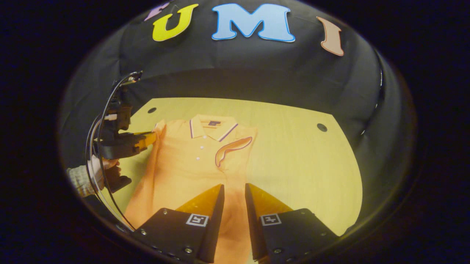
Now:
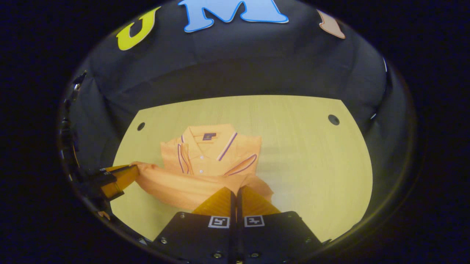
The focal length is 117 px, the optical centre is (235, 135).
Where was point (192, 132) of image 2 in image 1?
[200, 119]
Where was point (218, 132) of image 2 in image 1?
[222, 121]
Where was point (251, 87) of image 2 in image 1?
[255, 94]
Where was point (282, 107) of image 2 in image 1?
[278, 112]
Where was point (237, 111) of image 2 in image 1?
[240, 110]
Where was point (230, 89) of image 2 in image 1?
[238, 93]
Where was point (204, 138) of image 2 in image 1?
[209, 124]
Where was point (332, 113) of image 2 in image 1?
[321, 122]
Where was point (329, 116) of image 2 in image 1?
[318, 124]
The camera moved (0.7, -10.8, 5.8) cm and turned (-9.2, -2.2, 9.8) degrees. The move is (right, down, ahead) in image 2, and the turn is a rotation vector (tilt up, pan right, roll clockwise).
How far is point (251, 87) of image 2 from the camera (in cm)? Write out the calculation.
In image 1: (255, 94)
Lens distortion: too large to triangulate
Depth by eye ≈ 44.0 cm
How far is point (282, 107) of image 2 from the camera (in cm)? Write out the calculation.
In image 1: (278, 112)
Lens distortion: too large to triangulate
Depth by eye ≈ 41.3 cm
